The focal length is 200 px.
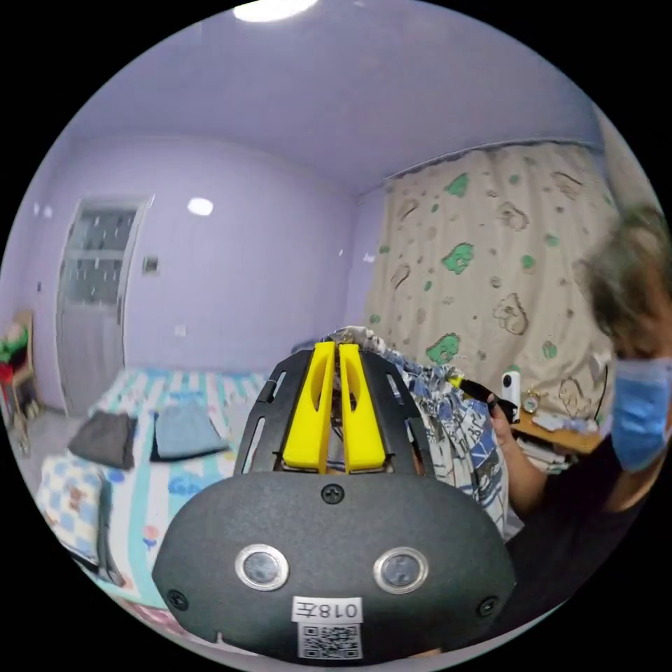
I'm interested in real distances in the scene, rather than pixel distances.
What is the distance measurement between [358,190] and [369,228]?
65.3 centimetres

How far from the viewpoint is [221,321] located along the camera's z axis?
5.612 ft

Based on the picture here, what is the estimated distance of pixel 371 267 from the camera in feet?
7.089

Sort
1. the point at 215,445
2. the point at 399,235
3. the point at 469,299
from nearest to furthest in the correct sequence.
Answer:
the point at 215,445
the point at 469,299
the point at 399,235

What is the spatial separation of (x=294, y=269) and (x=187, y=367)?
1.514 meters

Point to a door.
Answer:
[90, 294]

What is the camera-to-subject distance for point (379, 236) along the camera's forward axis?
196.3 centimetres

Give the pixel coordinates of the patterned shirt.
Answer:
(455, 426)

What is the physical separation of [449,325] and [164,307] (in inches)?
95.69

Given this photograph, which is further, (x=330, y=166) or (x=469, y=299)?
(x=330, y=166)

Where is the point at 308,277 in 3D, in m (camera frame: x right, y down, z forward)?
(-0.357, -0.756, 2.193)

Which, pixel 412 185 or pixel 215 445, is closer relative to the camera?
pixel 215 445

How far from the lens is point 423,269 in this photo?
60.54 inches

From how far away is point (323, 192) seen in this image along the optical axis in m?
2.068

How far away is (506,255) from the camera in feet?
3.206

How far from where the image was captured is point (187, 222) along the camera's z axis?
1310 mm

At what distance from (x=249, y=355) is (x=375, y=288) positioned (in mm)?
1496

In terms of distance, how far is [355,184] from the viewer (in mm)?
2098

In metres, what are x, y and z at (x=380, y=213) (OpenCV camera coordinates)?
(0.501, -1.572, 2.060)

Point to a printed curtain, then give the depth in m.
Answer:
(490, 280), 1.094 m
